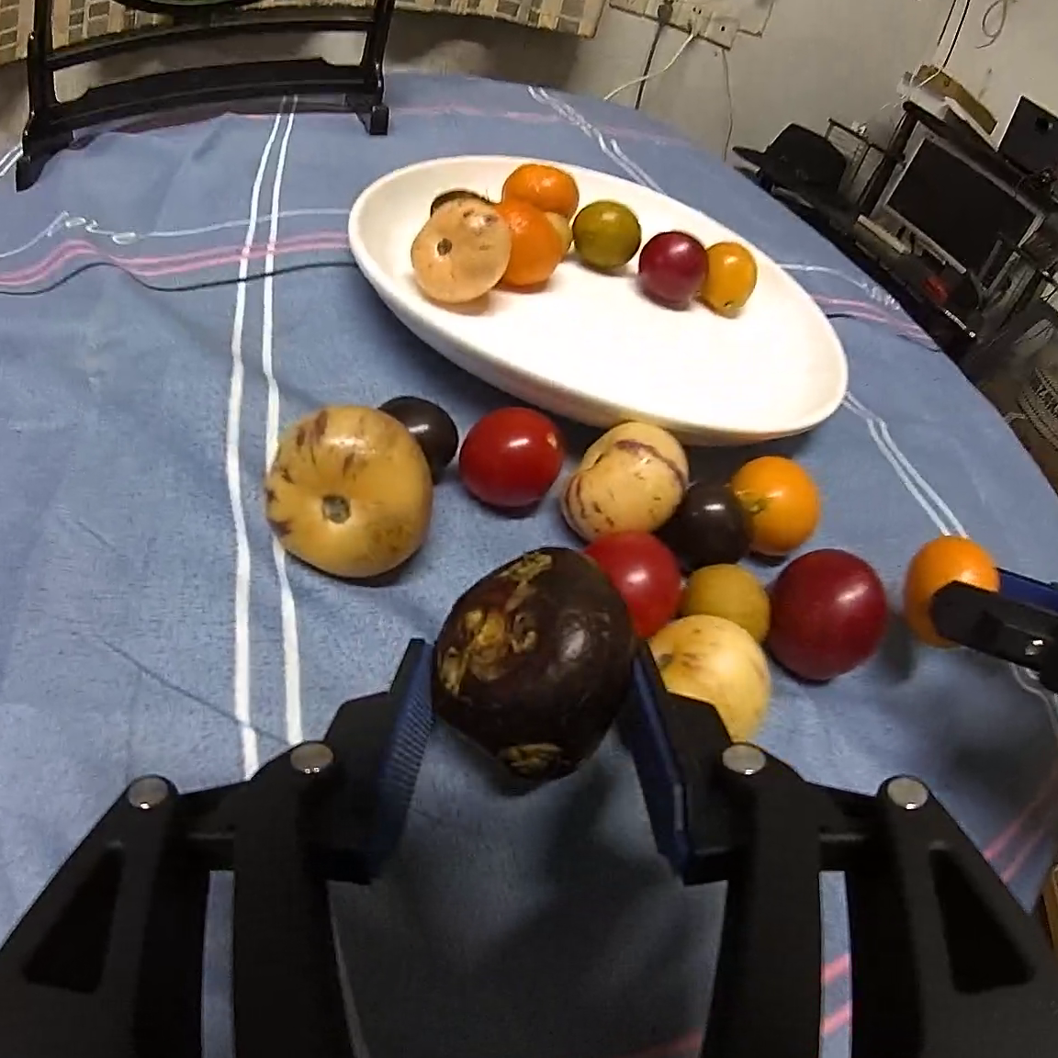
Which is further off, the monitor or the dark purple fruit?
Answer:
The monitor.
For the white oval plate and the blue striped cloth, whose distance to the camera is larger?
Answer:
The white oval plate.
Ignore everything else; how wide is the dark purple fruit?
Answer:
About 40 mm.
